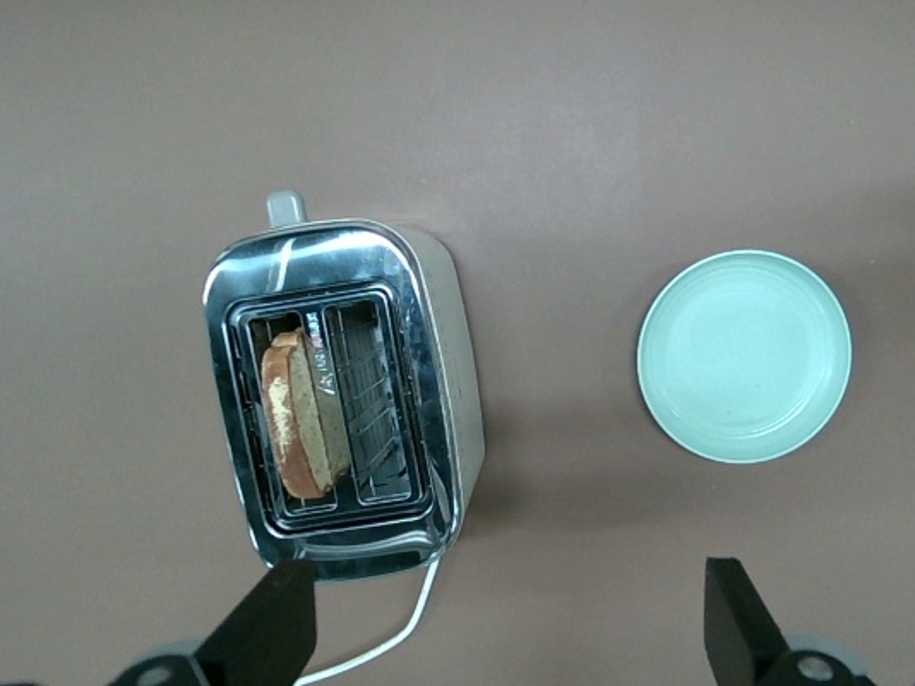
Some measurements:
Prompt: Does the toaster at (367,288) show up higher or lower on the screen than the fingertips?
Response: Higher.

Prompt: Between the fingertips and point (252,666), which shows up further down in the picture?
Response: Point (252,666).

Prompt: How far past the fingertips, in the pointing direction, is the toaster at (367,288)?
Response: 28.1 centimeters.

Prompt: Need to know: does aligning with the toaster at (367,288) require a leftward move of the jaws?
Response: Yep.

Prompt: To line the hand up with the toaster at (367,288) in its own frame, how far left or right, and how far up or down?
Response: Left: 11.3 centimeters and up: 5.9 centimeters.

